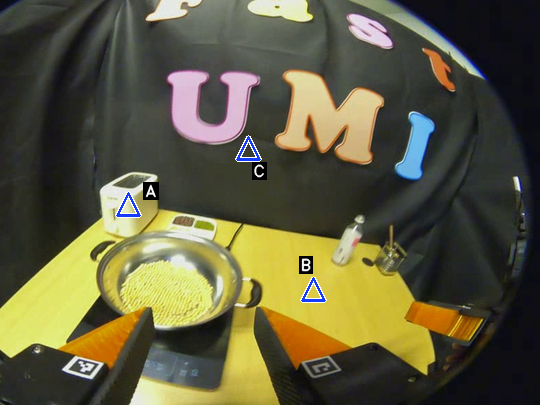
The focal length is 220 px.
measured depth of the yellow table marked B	53.0 centimetres.
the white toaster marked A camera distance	48.1 centimetres.
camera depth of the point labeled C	66.3 centimetres.
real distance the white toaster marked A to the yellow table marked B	55.0 centimetres.
